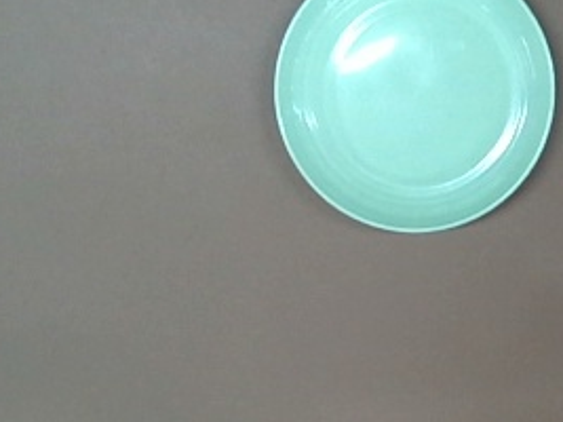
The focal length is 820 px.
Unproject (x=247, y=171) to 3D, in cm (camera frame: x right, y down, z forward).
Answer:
(-2.3, -2.9, 63.9)

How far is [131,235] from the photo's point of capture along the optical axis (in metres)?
0.670

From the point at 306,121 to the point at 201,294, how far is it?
0.164 metres

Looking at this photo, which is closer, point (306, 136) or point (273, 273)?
point (306, 136)

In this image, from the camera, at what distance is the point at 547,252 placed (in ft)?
1.944

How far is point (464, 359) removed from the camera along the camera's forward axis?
0.621m

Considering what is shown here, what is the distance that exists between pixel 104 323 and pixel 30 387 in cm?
8.7

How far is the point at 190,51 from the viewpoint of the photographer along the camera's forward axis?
2.082 feet

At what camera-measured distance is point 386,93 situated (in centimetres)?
59.8

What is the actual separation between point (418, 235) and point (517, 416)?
0.164 m

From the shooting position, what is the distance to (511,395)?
2.024ft

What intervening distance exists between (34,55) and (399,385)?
37.6cm

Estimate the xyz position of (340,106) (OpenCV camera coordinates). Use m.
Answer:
(0.045, -0.077, 0.607)

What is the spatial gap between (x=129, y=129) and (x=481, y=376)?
33.1cm

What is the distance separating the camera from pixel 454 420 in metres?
0.632

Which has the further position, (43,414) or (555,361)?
(43,414)

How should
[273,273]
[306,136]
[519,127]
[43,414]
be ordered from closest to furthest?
[519,127] → [306,136] → [273,273] → [43,414]

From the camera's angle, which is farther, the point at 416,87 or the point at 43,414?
the point at 43,414

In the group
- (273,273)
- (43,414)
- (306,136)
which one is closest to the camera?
(306,136)

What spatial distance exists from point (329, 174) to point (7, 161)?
257mm

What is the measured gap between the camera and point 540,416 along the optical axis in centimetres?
61.4

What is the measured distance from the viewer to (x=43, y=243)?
2.262ft

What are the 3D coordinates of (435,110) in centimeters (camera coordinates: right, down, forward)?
(11.3, -7.3, 59.0)
